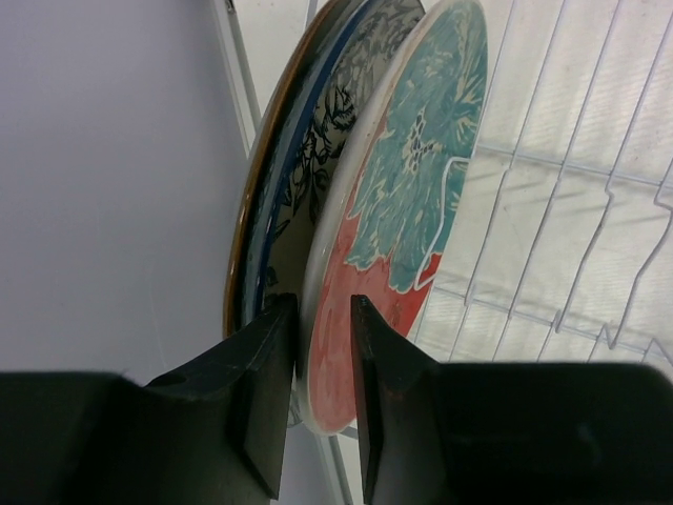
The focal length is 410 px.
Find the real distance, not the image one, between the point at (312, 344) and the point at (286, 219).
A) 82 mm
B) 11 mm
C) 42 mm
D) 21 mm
C) 42 mm
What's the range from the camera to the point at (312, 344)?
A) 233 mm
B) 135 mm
B) 135 mm
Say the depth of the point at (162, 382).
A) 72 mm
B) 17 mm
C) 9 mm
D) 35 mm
A) 72 mm
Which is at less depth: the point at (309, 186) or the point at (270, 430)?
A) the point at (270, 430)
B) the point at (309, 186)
A) the point at (270, 430)
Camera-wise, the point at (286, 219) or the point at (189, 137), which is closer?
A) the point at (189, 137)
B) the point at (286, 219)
B) the point at (286, 219)
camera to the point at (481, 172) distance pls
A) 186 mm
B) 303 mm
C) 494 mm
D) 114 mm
B) 303 mm
